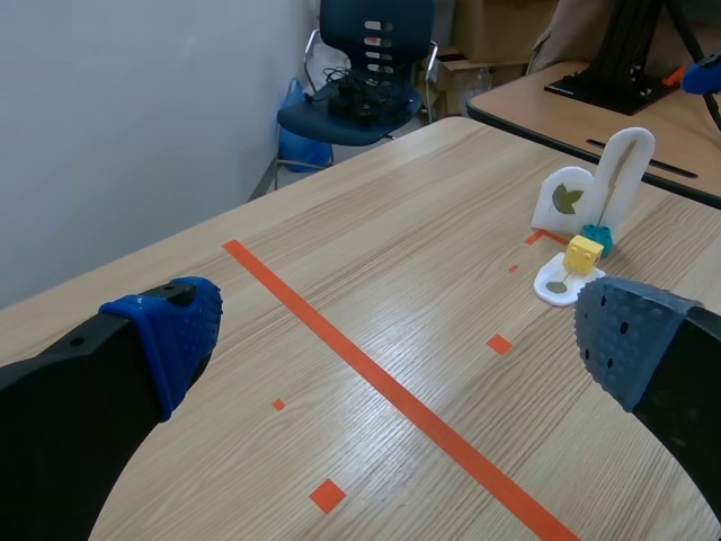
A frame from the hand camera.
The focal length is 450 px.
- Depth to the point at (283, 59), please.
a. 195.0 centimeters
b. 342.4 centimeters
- a
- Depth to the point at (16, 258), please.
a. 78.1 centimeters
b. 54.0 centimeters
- a
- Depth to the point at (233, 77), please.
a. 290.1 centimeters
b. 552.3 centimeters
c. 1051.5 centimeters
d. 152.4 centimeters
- d
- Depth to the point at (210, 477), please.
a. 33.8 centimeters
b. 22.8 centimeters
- a
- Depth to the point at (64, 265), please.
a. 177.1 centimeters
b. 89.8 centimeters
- b
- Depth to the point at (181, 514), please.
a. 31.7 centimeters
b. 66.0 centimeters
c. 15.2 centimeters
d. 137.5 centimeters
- a
